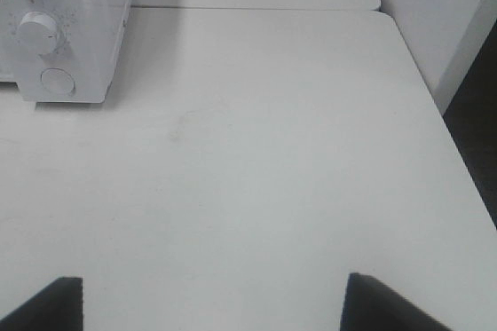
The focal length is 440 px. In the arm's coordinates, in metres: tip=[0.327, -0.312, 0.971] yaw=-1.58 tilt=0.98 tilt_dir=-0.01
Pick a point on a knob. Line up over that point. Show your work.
Knob: at (37, 32)
Where the gripper would land: below the picture
Gap right in the picture ~ -0.160 m
Gap up in the picture ~ 0.328 m
Picture right, in the arm's axes = (cos(yaw), sin(yaw)) = (cos(-1.58), sin(-1.58)) = (-0.009, -1.000)
Picture up, in the arm's axes = (-sin(yaw), cos(yaw)) = (1.000, -0.009)
Move = gap right * picture right + gap up * picture up = -0.160 * (-0.009, -1.000) + 0.328 * (1.000, -0.009) = (0.329, 0.157) m
New position = tip + move = (0.327, -0.312) + (0.329, 0.157) = (0.656, -0.155) m
Distance to move = sqrt(0.329**2 + 0.157**2) = 0.365 m
Lined up already (within 0.02 m)? 0.365 >= 0.02, so no
